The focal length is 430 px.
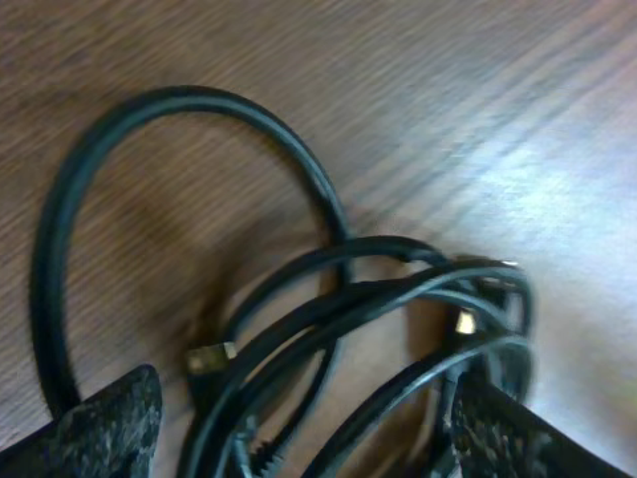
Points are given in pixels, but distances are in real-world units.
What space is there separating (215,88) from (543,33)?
0.121 meters

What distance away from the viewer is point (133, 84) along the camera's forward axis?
0.356 ft

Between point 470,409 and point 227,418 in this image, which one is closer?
point 470,409

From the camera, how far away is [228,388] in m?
0.109

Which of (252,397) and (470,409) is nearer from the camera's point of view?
(470,409)

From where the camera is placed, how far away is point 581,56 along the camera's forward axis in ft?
0.542

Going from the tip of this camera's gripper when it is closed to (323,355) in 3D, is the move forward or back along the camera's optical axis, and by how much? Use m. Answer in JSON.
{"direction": "forward", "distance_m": 0.045}

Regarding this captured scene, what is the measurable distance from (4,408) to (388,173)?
0.129 m

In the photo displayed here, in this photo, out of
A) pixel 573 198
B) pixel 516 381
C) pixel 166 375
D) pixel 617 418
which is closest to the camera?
pixel 166 375

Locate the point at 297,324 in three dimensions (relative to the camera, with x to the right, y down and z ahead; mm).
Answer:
(-5, 22, 113)

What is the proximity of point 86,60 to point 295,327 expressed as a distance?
84 millimetres

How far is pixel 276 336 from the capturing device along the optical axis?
0.366 ft

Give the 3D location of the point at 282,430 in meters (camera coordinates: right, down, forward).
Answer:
(-0.012, 0.064, 0.143)

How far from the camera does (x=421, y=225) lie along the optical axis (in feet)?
0.498

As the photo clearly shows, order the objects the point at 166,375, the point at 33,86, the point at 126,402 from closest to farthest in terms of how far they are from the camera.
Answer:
the point at 126,402, the point at 33,86, the point at 166,375

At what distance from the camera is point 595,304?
201 millimetres

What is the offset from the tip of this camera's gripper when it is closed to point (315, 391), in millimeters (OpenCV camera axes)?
(1, 16, 46)

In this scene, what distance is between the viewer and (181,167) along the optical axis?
0.117m

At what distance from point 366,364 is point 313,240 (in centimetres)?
5.2

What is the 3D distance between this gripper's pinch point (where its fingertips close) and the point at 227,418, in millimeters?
28

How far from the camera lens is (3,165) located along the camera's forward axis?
0.332 feet

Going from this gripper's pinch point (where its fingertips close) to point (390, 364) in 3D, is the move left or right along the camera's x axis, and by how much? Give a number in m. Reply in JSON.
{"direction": "right", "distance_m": 0.029}

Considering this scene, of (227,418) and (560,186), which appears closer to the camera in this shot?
(227,418)

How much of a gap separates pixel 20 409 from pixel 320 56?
12.8 cm

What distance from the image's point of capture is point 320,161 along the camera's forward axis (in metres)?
0.132

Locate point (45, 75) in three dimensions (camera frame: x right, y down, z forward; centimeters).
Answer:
(-6.5, -3.9, 10.1)
